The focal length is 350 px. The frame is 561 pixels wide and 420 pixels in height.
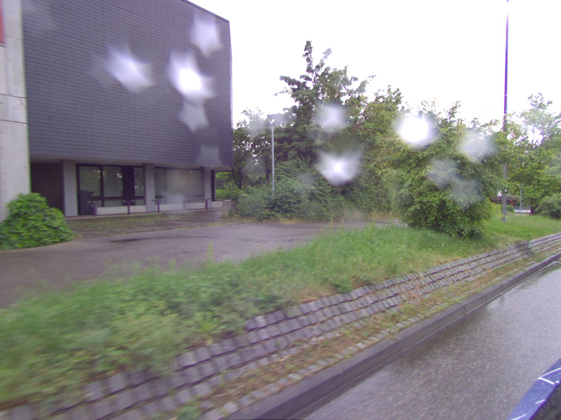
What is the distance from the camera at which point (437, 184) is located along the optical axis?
889 cm

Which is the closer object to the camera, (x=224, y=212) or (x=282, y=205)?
(x=282, y=205)

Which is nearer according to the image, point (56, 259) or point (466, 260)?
point (56, 259)

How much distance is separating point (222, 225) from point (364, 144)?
352 inches

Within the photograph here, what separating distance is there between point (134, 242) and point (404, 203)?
722cm

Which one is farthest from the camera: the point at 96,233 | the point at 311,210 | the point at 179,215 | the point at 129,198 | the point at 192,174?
the point at 192,174

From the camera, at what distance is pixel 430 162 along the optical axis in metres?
9.22

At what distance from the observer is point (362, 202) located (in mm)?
18706

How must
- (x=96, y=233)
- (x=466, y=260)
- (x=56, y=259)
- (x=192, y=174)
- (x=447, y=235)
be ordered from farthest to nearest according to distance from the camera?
(x=192, y=174) → (x=96, y=233) → (x=447, y=235) → (x=466, y=260) → (x=56, y=259)

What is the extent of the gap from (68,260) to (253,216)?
330 inches

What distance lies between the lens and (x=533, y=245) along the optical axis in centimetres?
1010

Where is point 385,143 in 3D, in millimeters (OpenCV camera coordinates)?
(2971, -1824, 9922)

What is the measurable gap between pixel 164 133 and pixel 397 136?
1083 centimetres

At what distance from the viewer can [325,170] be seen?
1517 cm

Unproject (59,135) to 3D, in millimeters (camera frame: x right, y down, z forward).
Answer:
(-8196, -2656, 12664)

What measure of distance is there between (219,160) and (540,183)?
134 feet

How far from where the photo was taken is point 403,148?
30.2 feet

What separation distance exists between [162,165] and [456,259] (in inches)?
668

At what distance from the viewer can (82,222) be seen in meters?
11.7

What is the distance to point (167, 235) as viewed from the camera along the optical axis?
8498mm

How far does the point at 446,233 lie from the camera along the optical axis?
811 cm

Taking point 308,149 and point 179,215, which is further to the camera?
point 308,149

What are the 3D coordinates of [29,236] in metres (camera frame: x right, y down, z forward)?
(-5.02, 0.50, 6.84)
